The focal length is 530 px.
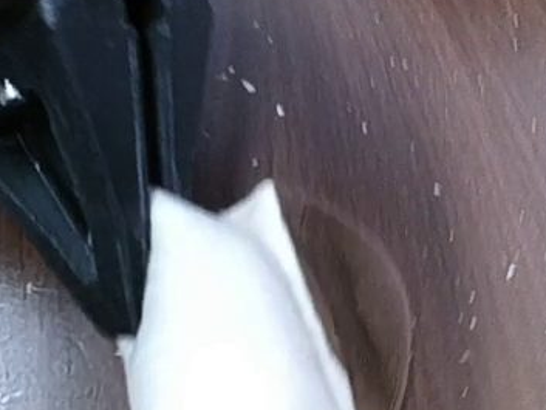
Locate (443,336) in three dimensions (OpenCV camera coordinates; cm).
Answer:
(5.4, 4.0, 15.6)

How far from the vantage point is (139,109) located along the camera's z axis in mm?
107

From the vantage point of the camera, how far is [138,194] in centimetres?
10.7

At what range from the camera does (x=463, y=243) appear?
17.5 centimetres

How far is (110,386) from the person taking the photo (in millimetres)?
128

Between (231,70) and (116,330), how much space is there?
11.2 centimetres

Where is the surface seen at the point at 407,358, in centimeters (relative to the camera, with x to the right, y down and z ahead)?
(4.1, 4.5, 15.0)

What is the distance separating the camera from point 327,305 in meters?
0.153

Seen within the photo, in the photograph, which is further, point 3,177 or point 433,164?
point 433,164

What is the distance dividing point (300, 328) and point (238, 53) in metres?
0.122

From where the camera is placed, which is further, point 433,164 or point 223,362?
point 433,164

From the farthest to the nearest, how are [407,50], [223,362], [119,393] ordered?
[407,50]
[119,393]
[223,362]

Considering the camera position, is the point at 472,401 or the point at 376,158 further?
the point at 376,158

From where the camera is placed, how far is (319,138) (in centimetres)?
18.4

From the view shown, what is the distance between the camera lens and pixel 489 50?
23.6 centimetres

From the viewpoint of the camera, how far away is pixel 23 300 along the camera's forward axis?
13.4 cm

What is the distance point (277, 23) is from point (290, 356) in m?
0.150

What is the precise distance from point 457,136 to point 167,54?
131 mm

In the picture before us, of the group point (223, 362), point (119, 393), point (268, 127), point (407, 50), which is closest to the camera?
point (223, 362)

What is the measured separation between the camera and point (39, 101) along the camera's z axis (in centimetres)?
9.9

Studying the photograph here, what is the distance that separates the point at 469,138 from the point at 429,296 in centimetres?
7.4

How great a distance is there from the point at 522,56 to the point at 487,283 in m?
0.135

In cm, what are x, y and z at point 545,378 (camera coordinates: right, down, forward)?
(9.4, 5.6, 15.7)
